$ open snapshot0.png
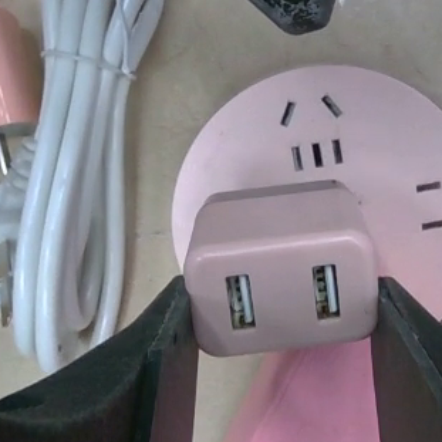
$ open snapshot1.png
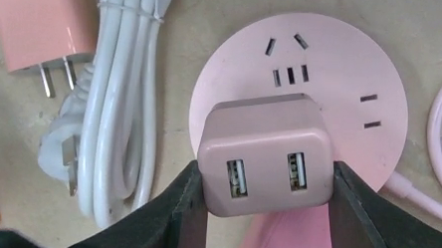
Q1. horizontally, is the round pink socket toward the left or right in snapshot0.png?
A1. Right

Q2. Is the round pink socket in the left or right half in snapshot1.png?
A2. Right

